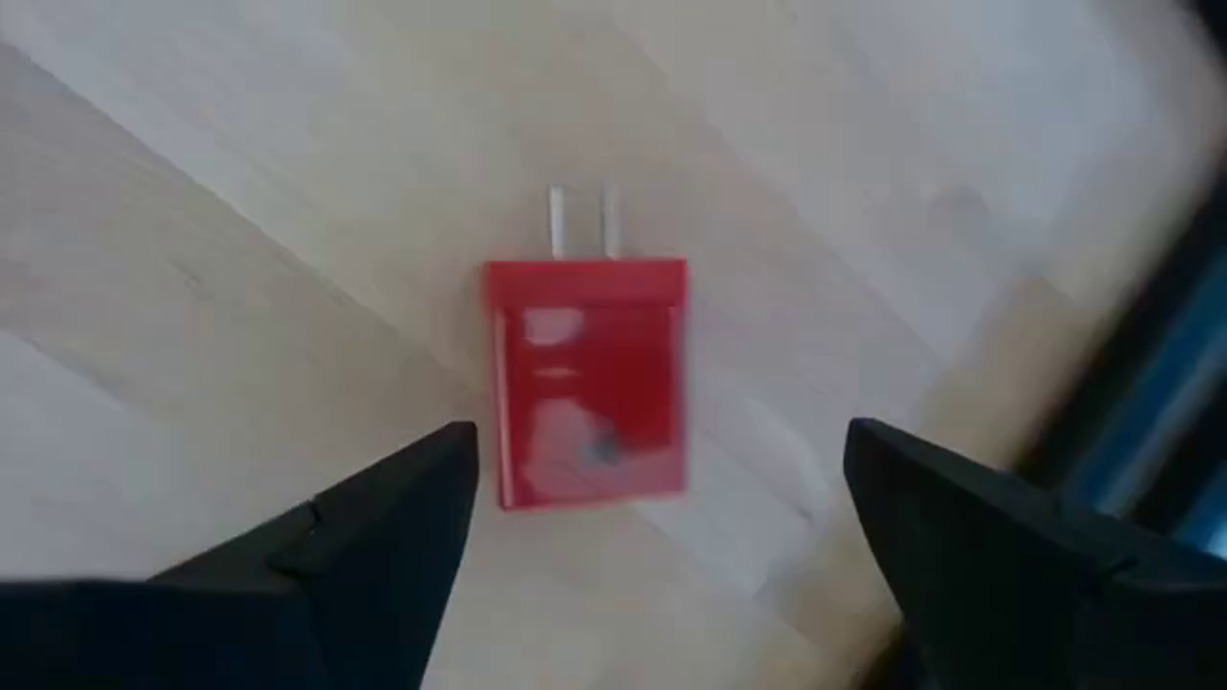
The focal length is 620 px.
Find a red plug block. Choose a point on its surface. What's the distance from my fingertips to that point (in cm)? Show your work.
Where the fingertips would meet: pixel (671, 449), depth: about 10.9 cm
Red plug block: pixel (589, 315), depth: about 15.2 cm
Ahead = object depth - fingertip depth = 15.2 - 10.9 = 4.3 cm
Right of the fingertips: about -1.6 cm
Down from the fingertips: about -2.5 cm
Straight-line distance = sqrt(ahead^2 + right^2 + down^2) = sqrt(4.3^2 + (-1.6)^2 + (-2.5)^2) = 5.2 cm
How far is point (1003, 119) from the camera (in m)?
0.192
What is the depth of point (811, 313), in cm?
18.0
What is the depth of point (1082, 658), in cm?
6.0
